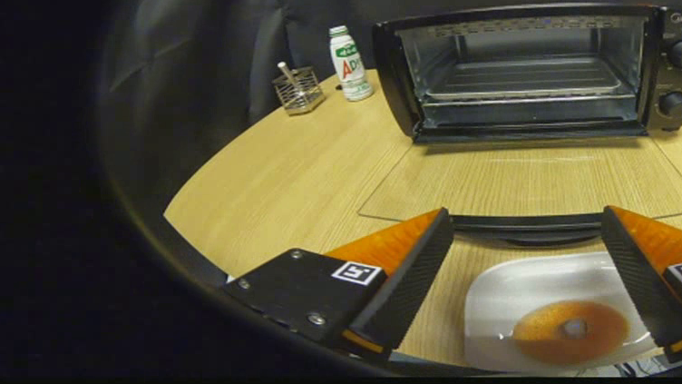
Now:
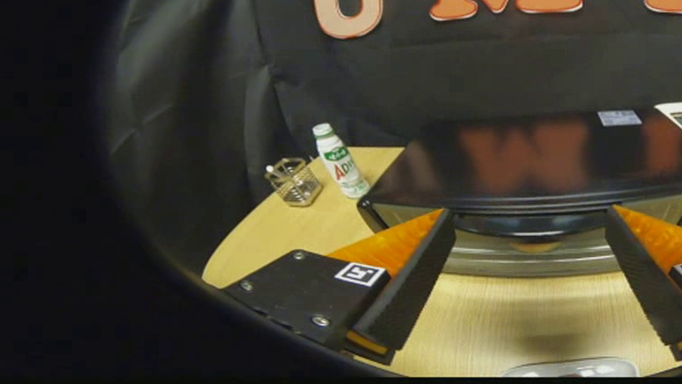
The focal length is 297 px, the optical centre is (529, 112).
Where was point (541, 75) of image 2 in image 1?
[536, 4]
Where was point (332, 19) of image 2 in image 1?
out of view
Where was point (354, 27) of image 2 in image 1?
out of view
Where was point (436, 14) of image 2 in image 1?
out of view
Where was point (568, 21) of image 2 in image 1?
out of view
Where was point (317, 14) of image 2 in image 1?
out of view
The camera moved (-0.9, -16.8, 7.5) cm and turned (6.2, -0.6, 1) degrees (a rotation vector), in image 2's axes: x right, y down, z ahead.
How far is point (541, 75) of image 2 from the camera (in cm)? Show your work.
Match in image 1: (536, 4)
Lens distortion: too large to triangulate
Depth ~ 82.2 cm
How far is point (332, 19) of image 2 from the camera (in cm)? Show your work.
Match in image 1: out of view, so can't triangulate
Depth ~ 76.7 cm
